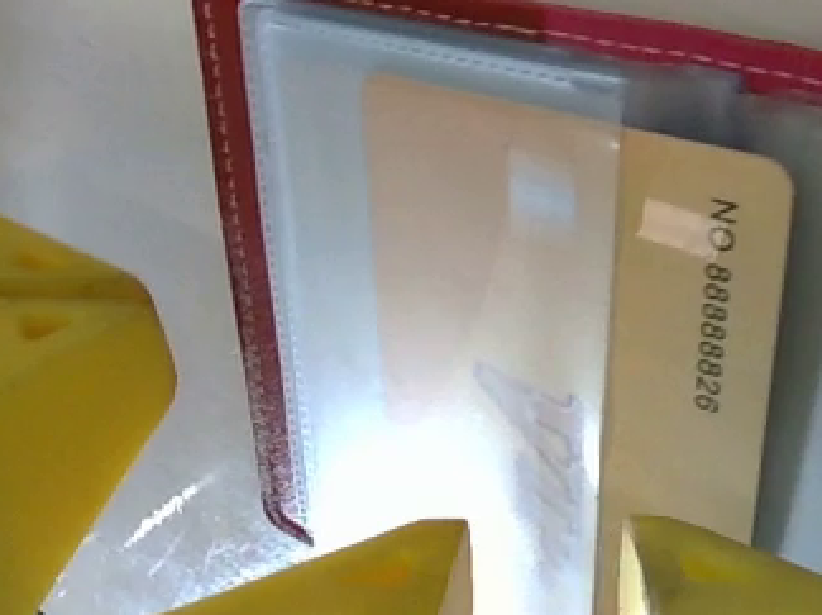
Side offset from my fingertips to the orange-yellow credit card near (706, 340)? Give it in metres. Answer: 0.017 metres right.
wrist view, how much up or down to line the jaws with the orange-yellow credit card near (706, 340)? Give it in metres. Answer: 0.013 metres up.
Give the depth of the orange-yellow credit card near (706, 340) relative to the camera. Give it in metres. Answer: 0.105 metres.
